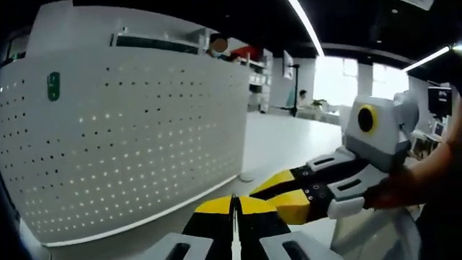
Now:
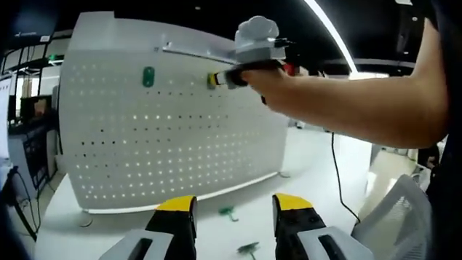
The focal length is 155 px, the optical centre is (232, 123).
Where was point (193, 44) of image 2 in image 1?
[151, 28]
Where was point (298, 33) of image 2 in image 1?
[264, 15]
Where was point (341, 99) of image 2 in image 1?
moved
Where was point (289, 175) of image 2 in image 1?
[251, 178]
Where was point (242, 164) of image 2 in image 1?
[189, 177]
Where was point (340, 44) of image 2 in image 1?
[308, 28]
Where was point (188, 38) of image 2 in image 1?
[146, 21]
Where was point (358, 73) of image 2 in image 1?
[325, 57]
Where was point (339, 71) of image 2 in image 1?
[305, 54]
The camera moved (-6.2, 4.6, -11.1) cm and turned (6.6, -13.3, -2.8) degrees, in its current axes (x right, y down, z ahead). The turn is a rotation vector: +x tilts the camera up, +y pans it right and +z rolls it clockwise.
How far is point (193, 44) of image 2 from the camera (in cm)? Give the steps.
In image 1: (151, 28)
Lens distortion: too large to triangulate
Depth ≈ 272.6 cm
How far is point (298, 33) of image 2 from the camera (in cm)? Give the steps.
In image 1: (264, 15)
Lens distortion: too large to triangulate
Depth ≈ 292.9 cm
